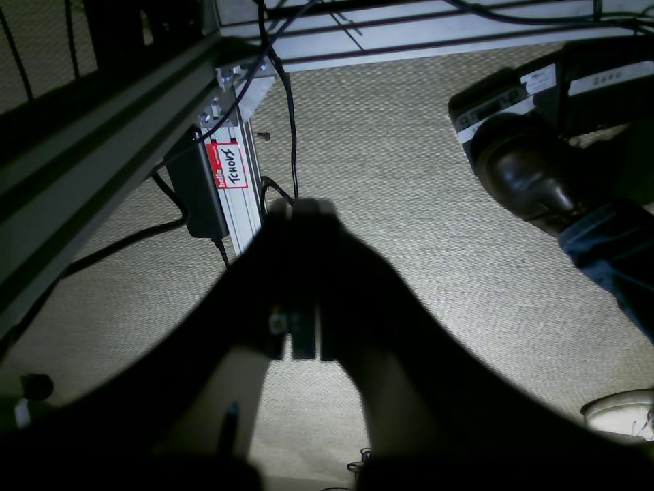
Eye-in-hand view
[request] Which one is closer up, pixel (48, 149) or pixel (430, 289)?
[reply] Pixel (48, 149).
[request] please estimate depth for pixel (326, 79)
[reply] Approx. 52.1 cm.
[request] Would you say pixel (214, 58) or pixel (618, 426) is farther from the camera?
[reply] Pixel (618, 426).
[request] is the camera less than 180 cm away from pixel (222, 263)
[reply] Yes.
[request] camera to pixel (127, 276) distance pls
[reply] Approx. 77.8 cm.
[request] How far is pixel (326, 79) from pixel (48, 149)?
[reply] Approx. 41.3 cm.
